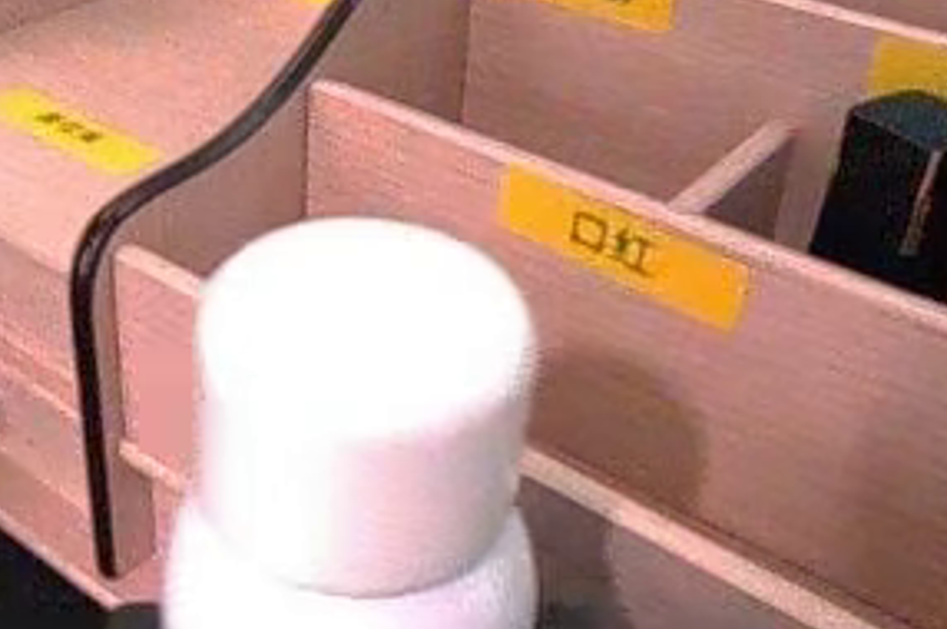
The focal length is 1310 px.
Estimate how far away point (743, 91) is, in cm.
27.3
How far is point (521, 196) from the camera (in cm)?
24.7
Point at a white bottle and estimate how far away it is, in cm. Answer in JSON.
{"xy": [352, 557], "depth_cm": 12.4}
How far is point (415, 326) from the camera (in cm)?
12.4
